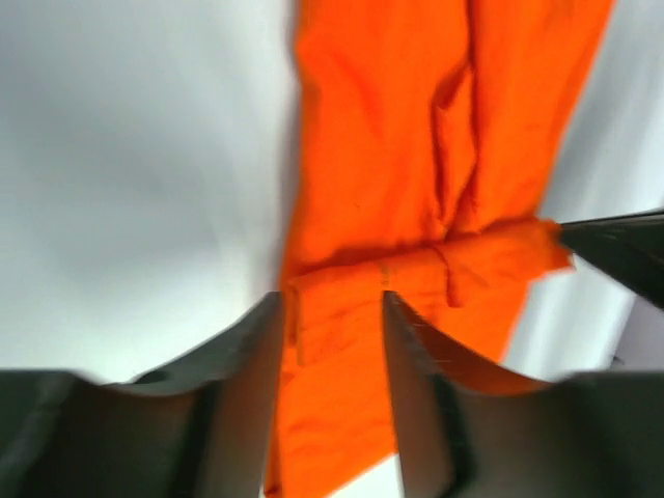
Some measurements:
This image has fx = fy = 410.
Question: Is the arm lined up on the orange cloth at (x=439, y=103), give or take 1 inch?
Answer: nope

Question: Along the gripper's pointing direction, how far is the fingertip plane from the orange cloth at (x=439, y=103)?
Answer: around 3.7 inches

